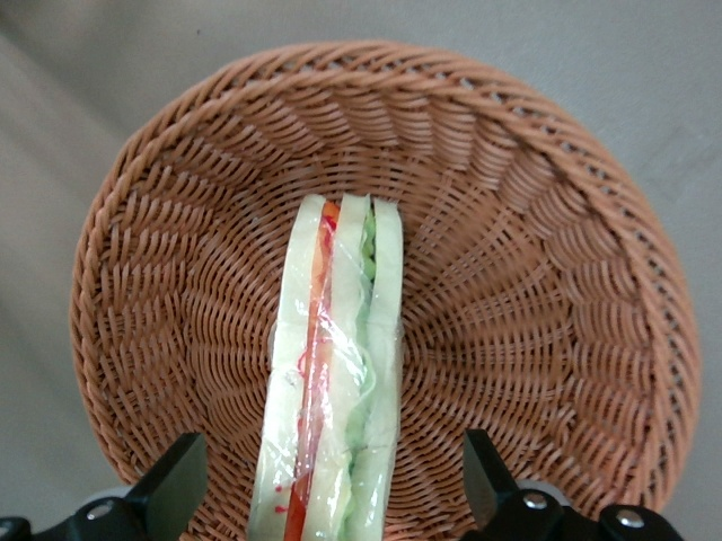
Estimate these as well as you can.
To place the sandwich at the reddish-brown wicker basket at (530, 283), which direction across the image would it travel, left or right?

Right.

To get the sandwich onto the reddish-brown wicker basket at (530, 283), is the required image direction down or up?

Up.

